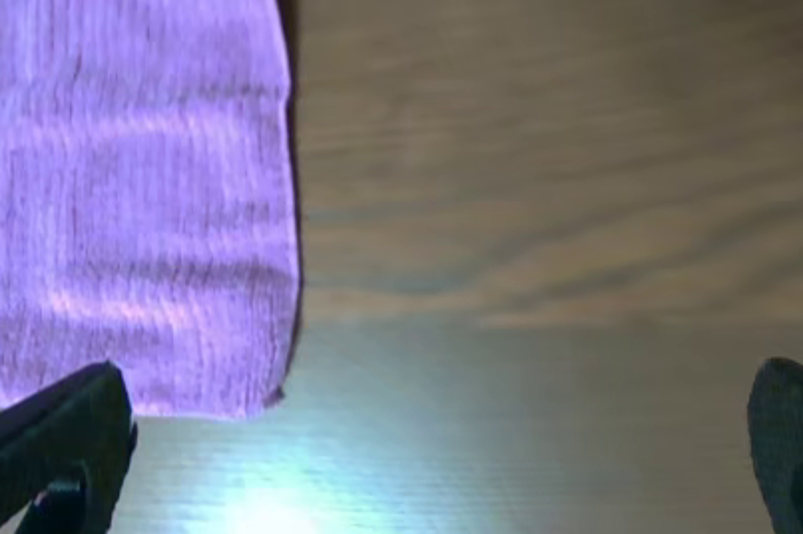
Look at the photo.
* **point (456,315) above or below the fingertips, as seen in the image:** above
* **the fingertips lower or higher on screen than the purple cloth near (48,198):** lower
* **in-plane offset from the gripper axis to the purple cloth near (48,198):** 7.1 inches to the left / 2.6 inches down
